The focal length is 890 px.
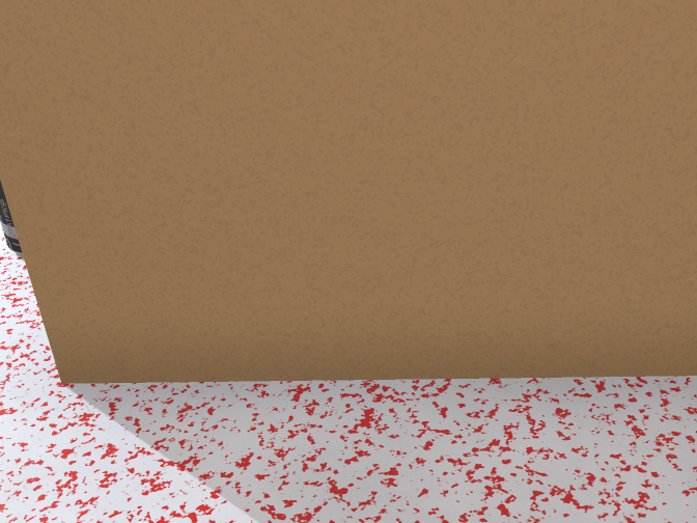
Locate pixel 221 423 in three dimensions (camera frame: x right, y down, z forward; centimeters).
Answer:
(-5.5, 7.1, 39.0)

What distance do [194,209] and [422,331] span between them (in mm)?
112

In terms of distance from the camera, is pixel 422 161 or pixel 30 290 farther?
pixel 30 290

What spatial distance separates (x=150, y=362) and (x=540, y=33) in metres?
0.229

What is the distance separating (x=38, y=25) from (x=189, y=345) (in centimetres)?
15.1

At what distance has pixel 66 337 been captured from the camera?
0.417 meters

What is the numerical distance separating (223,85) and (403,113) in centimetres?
7.1

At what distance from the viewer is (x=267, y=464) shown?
1.190 ft

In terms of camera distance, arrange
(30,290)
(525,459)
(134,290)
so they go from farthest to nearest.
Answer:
(30,290) > (134,290) > (525,459)

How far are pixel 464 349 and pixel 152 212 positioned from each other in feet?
0.483

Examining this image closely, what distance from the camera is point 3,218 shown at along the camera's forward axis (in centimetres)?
54.8

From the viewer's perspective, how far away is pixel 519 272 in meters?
0.372

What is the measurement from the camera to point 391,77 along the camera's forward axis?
13.37 inches

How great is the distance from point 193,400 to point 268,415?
39 millimetres

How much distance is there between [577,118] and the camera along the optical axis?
0.338 m

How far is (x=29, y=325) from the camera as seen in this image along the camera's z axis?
1.586ft

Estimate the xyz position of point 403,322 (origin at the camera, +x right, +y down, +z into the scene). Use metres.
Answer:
(0.024, 0.027, 0.391)

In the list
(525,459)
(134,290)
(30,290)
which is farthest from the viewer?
(30,290)

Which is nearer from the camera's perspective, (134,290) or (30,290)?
(134,290)

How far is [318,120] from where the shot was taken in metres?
0.352

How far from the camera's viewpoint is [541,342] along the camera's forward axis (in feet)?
1.269

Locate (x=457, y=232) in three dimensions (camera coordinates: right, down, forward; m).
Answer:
(0.045, -0.012, 0.367)
